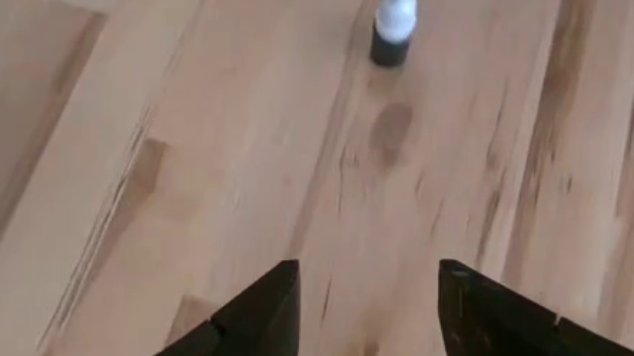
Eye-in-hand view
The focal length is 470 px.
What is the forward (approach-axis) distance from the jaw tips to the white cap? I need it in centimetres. Approx. 11.6 centimeters
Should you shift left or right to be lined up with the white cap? Right
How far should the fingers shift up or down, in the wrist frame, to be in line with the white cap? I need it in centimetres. 6.0 centimeters up
